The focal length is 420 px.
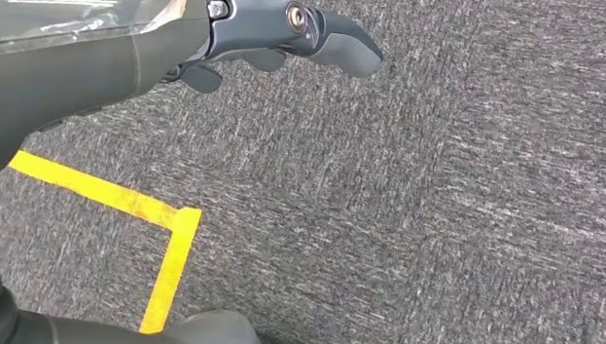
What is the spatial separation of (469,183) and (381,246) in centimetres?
13.8

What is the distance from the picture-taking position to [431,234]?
0.55m

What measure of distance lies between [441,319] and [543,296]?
0.390ft

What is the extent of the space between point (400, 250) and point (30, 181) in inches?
25.24

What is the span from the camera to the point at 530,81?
0.56m

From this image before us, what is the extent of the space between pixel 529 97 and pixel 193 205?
1.606 feet

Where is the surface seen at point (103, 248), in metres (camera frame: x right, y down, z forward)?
(-0.324, 0.125, 0.661)

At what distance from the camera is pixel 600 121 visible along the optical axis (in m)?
0.53

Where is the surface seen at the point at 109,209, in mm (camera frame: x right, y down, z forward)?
(-319, 61, 670)

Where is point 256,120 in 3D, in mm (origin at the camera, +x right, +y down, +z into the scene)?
(-72, -79, 636)

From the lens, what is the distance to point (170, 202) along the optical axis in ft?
2.12

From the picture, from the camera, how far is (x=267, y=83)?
0.64 metres

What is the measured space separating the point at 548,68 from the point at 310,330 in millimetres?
461

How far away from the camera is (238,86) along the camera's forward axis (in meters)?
0.65

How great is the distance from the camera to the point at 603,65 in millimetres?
542

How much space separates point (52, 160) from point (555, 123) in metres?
0.78

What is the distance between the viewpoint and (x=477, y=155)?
55.7 cm

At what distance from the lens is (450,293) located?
537 mm
